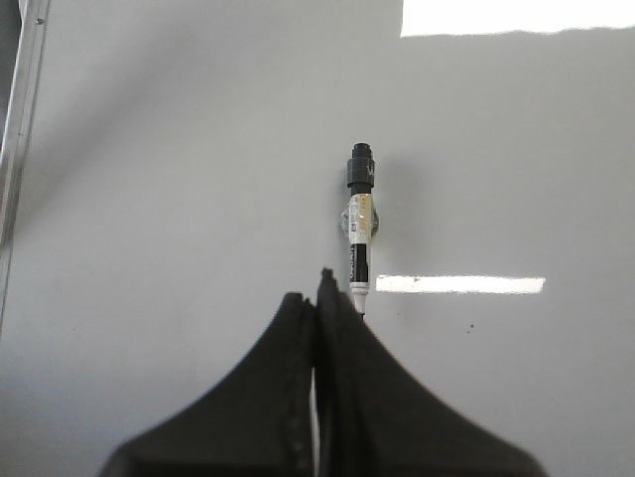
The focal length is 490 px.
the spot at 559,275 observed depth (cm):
36.9
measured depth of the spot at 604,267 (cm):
36.8
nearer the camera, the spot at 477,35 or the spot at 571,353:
spot at 571,353
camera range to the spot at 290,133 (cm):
40.8
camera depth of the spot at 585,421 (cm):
34.4
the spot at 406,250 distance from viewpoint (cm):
37.9
